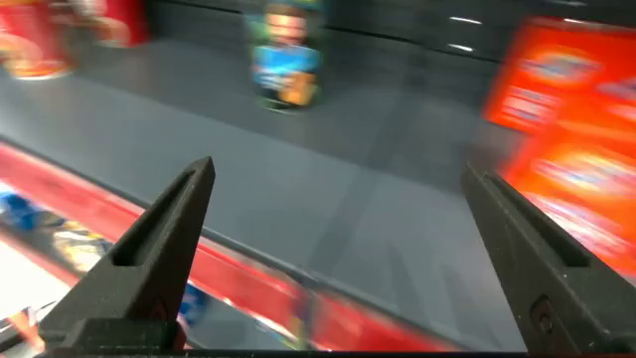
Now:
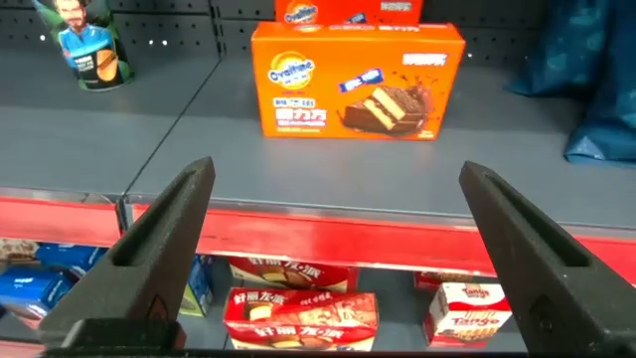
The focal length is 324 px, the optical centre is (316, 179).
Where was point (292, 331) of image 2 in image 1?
out of view
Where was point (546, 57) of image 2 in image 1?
out of view
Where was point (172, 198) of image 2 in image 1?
on the gripper
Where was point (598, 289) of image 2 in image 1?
on the gripper
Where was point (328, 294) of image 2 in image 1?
out of view
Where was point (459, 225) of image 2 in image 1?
out of view
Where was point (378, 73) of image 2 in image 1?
out of view
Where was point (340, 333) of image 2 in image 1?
out of view
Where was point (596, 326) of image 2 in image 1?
on the gripper
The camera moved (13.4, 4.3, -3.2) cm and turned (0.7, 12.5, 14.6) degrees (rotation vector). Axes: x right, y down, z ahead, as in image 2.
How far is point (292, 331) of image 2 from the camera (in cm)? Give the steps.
Same point in image 1: out of view, so can't triangulate
Depth ~ 52.7 cm
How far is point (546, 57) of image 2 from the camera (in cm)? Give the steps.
Same point in image 1: out of view, so can't triangulate
Depth ~ 37.9 cm
